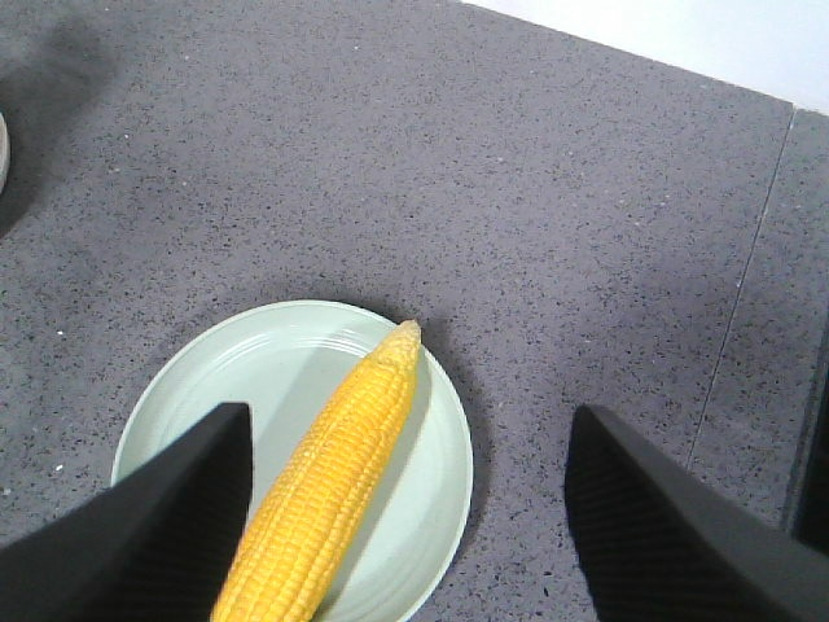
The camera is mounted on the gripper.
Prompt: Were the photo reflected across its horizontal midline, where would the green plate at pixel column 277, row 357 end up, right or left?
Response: left

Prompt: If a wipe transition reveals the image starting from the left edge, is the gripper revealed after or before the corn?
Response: after

